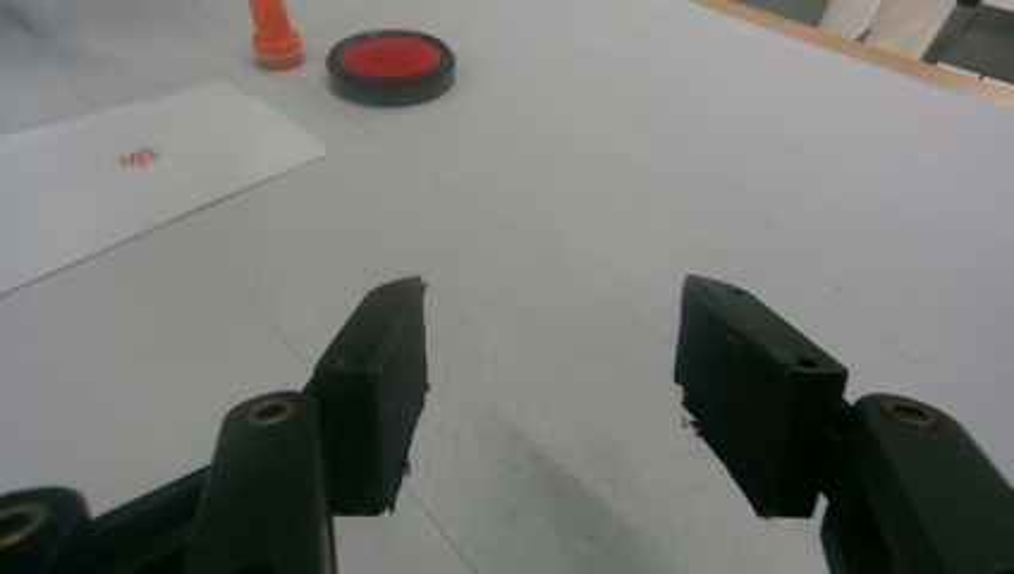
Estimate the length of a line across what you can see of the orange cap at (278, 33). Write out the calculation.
True span ~ 2.2 cm
Edge pixels: (254, 35), (297, 32)
Apparent span = sqrt((297 - 254)**2 + (35 - 32)**2) = 43 px
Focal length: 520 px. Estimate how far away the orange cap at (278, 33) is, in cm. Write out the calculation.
Distance from the camera = focal length * true span / apparent span = 520 * 2.2 / 43 = 26.6 cm
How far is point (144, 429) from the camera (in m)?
0.142
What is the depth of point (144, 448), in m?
0.139
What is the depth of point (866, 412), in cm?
6.3
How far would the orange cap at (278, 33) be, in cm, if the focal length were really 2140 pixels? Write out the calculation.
Distance from the camera = focal length * true span / apparent span = 2140 * 2.2 / 43 = 109.5 cm
